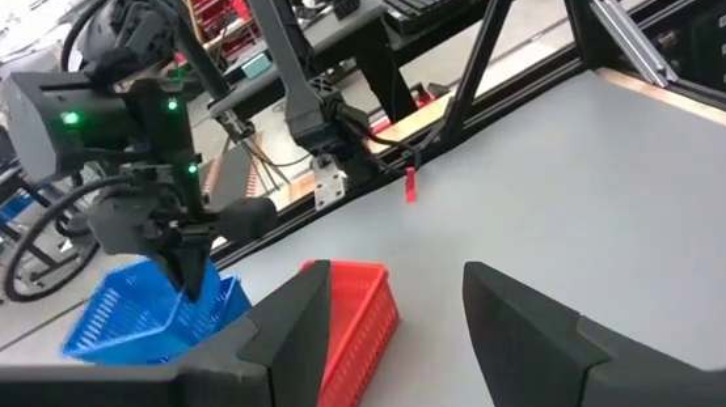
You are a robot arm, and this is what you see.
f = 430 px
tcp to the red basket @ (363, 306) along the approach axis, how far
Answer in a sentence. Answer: The remaining forward travel before the fingers are even with the red basket @ (363, 306) is 21.5 cm.
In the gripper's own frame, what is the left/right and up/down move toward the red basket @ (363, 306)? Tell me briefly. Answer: Move the gripper 0.8 cm left and 15.2 cm down.
